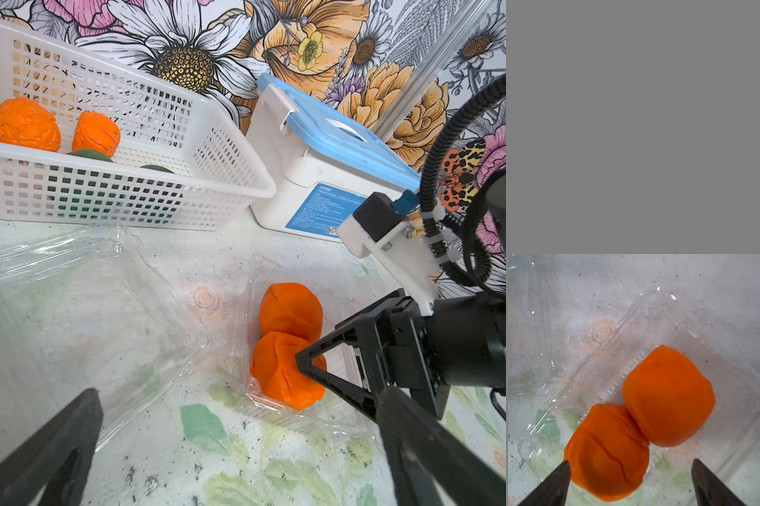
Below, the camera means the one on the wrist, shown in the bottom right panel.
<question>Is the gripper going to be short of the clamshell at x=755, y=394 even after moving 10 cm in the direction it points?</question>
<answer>no</answer>
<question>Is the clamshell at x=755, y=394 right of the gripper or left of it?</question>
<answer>Pretty sure it's right.</answer>
